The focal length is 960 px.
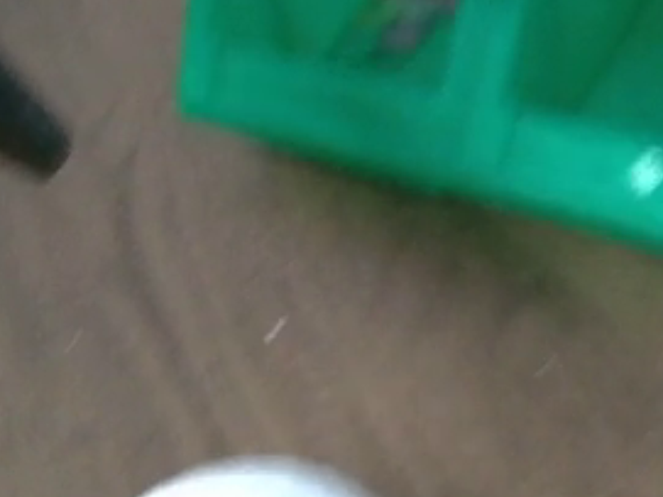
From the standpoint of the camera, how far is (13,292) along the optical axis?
0.370 m

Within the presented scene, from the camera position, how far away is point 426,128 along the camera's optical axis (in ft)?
1.024

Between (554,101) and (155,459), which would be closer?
(155,459)

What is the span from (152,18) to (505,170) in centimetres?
24.5

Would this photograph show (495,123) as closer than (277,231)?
Yes

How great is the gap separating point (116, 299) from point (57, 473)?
0.070 m

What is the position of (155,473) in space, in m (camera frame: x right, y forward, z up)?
(-0.054, 0.299, -0.070)

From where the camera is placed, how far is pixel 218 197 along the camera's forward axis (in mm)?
380

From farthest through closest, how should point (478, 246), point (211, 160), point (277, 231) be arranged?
point (211, 160) > point (277, 231) > point (478, 246)

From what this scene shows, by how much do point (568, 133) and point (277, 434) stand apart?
13.0cm

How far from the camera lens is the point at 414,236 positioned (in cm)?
34.2

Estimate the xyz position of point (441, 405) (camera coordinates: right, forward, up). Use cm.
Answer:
(3.4, 29.1, -4.8)

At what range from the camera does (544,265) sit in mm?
320

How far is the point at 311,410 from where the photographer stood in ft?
0.988

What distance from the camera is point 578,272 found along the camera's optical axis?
0.314m

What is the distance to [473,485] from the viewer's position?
0.270 m

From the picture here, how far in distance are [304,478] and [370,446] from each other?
0.266 feet

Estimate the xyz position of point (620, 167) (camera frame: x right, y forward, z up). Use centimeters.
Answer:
(8.7, 28.3, 2.5)

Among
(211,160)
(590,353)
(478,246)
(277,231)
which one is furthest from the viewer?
(211,160)

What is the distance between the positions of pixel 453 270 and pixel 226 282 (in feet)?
0.269

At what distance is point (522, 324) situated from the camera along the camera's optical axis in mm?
305

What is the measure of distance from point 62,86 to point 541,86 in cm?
23.4
